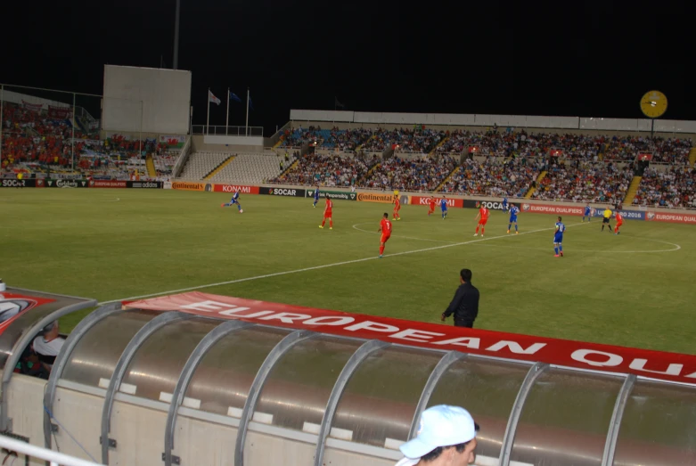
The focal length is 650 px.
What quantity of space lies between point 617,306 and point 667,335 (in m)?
3.07

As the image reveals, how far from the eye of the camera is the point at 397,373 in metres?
5.09

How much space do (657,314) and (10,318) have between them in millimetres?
14482

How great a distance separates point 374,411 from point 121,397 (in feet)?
7.45

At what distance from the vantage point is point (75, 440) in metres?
5.84

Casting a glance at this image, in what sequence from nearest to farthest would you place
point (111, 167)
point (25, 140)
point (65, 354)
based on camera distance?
point (65, 354) < point (25, 140) < point (111, 167)

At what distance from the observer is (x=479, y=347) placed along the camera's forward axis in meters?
10.2

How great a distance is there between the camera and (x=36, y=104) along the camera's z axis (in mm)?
58344

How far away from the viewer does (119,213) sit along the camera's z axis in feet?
120

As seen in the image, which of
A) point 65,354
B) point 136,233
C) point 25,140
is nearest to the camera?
point 65,354

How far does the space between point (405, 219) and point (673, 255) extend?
1727 cm

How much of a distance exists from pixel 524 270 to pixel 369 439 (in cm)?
1838

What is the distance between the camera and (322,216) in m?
41.2

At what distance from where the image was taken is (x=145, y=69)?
247 ft

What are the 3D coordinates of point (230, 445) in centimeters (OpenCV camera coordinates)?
(-95, 171, 526)

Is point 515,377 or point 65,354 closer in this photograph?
point 515,377

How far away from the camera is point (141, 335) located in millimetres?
5832

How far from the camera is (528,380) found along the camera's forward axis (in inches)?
190

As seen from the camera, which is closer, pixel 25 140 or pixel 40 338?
pixel 40 338

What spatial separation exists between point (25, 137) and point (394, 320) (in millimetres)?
54516

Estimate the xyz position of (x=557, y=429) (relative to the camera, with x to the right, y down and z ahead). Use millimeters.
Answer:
(1450, 1364, 4516)

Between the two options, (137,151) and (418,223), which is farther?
(137,151)

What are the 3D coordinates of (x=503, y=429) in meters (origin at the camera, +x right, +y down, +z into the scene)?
(1.11, 1.40, 4.62)
